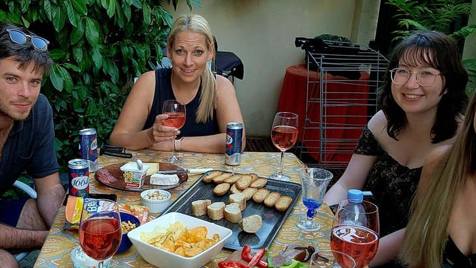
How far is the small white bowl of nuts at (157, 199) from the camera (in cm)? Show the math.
Edges: (141, 201), (171, 201)
Physical span ≈ 12.2 cm
Apparent span = 171 - 141 = 30 px
Focal length ≈ 500 px
Depth = focal length * physical span / apparent span = 500 * 12.2 / 30 = 203.3 cm
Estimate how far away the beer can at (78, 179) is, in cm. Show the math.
Edges: (78, 158), (78, 196)
Physical span ≈ 15.3 cm
Apparent span = 196 - 158 = 38 px
Depth = focal length * physical span / apparent span = 500 * 15.3 / 38 = 201.3 cm
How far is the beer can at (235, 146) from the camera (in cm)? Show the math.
Edges: (235, 122), (233, 166)
Physical span ≈ 23.8 cm
Apparent span = sqrt((235 - 233)^2 + (166 - 122)^2) = 44 px
Depth = focal length * physical span / apparent span = 500 * 23.8 / 44 = 270.5 cm
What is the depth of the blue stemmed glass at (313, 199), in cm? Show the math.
Edges: (316, 168), (313, 231)
Physical span ≈ 26.3 cm
Apparent span = sqrt((316 - 313)^2 + (231 - 168)^2) = 63 px
Depth = focal length * physical span / apparent span = 500 * 26.3 / 63 = 208.7 cm
